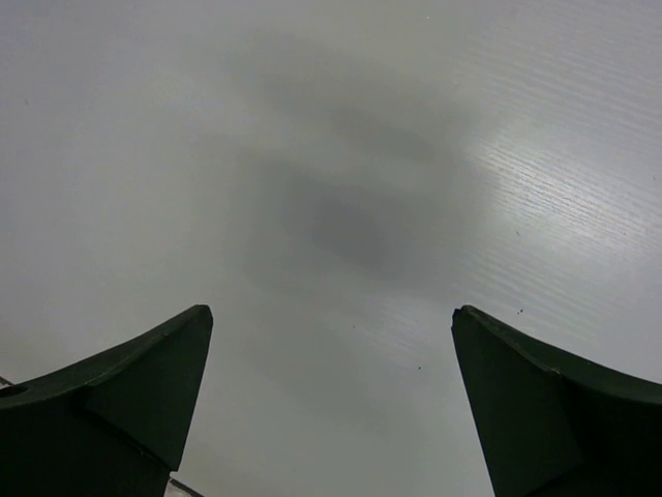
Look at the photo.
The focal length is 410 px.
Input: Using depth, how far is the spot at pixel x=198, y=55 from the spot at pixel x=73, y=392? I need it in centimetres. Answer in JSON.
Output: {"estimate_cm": 27.9}
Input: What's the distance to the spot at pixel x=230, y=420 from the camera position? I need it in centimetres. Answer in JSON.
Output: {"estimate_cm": 35.6}
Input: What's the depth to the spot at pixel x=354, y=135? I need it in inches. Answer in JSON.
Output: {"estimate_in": 10.8}
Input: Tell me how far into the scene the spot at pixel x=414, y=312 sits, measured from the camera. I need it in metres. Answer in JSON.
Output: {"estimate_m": 0.292}
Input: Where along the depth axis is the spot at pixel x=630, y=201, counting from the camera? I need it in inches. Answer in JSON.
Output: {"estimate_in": 9.5}
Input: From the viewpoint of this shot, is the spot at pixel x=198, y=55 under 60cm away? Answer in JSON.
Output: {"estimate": true}
